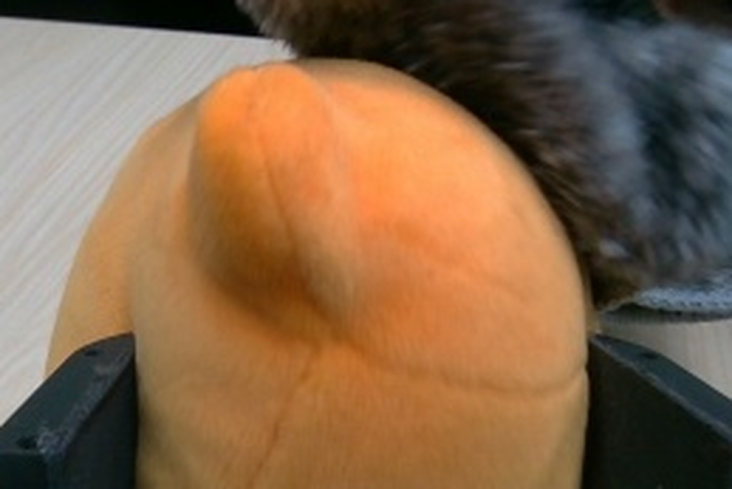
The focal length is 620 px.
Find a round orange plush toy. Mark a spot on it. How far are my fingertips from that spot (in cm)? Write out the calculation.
Where the fingertips would meet: at (357, 371), depth ≈ 11.4 cm
Round orange plush toy: at (329, 261), depth ≈ 7.1 cm
Ahead = object depth - fingertip depth = 7.1 - 11.4 = -4.3 cm
Right of the fingertips ≈ -0.7 cm
Down from the fingertips ≈ -1.6 cm
Distance = sqrt(ahead^2 + right^2 + down^2) = sqrt((-4.3)^2 + (-0.7)^2 + (-1.6)^2) = 4.6 cm
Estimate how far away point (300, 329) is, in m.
0.07
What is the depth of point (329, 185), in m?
0.07
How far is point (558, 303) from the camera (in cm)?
8.1
